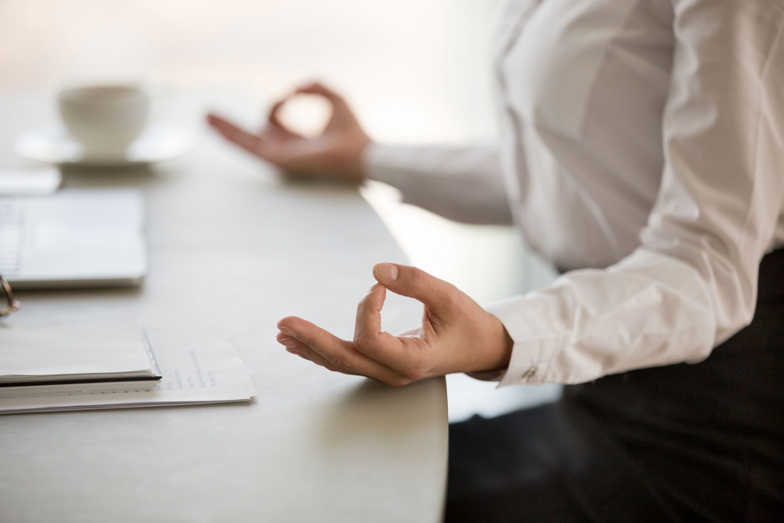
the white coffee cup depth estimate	34.2 inches
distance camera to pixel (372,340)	23.0 inches
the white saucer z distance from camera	35.7 inches
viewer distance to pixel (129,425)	22.5 inches
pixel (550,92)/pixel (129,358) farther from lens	pixel (550,92)
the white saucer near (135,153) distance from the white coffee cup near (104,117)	2.0 inches
